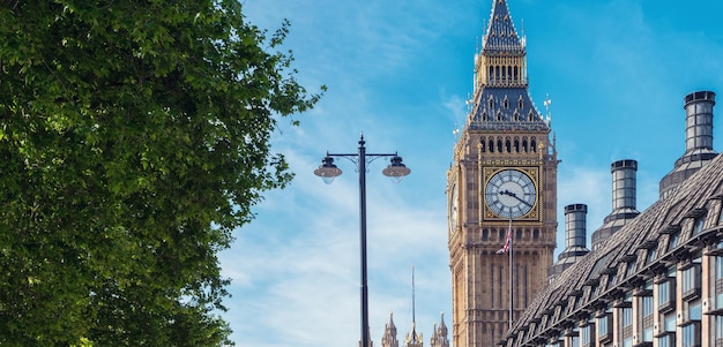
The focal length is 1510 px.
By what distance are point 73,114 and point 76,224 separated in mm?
3783

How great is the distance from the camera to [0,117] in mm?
25344

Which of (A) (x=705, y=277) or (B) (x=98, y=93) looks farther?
(A) (x=705, y=277)

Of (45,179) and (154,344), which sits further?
(154,344)

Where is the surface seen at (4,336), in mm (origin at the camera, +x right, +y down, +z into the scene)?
(-6564, 2990, 27812)

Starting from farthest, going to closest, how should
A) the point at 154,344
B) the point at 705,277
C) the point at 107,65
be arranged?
the point at 705,277 → the point at 154,344 → the point at 107,65

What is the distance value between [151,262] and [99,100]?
4198mm

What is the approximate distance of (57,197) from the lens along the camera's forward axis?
2697 centimetres

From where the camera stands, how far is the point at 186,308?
127 feet

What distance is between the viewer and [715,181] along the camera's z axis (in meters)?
79.2

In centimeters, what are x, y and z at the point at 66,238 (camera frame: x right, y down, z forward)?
(-518, 113, 2658)

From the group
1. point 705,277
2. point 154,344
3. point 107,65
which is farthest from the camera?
point 705,277

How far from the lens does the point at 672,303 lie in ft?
253

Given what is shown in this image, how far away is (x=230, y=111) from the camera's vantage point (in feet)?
88.9

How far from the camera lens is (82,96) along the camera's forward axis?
81.8ft

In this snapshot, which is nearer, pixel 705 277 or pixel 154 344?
pixel 154 344

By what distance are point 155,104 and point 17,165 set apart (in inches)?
116

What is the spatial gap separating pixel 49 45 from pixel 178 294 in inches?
413

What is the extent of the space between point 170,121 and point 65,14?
8.95 ft

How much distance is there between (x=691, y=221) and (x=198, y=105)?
5290 cm

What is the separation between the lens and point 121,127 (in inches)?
973

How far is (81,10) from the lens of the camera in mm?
23453

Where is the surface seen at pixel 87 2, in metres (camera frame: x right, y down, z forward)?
(-4.30, -2.68, 23.77)
